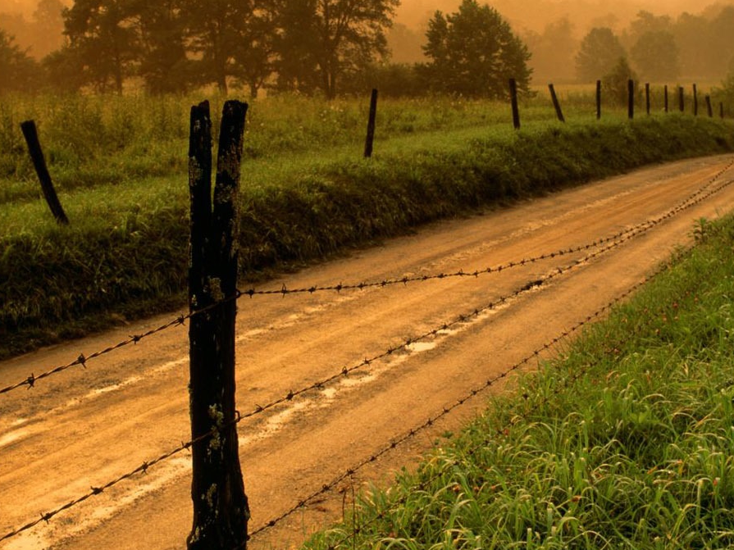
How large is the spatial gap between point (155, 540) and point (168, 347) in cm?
369

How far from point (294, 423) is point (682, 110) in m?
43.5

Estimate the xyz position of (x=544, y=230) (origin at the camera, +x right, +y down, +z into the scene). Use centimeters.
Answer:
(336, -86, 1487)

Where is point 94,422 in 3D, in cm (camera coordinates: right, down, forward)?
(-224, 120, 680)

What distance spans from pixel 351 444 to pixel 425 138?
15769 millimetres

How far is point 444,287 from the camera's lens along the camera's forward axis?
10828mm

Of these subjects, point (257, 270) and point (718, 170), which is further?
point (718, 170)

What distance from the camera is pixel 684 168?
25.3 metres

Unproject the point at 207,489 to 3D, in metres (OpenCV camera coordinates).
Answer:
(-0.59, 0.79, 3.06)

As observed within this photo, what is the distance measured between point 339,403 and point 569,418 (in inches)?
88.5

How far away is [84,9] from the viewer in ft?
196

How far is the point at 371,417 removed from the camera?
675 centimetres

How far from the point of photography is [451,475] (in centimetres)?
499

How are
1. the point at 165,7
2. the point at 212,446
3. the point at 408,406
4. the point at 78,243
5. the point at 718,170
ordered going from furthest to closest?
the point at 165,7, the point at 718,170, the point at 78,243, the point at 408,406, the point at 212,446

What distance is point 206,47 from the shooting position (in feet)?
207

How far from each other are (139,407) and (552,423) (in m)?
3.57

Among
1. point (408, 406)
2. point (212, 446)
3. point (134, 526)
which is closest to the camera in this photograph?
point (212, 446)

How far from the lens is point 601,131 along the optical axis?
84.4ft

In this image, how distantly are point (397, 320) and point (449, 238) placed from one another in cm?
521

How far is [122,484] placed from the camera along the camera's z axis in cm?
585

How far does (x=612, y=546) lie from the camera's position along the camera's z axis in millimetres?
4151

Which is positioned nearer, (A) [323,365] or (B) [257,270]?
(A) [323,365]

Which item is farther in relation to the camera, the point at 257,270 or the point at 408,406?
the point at 257,270
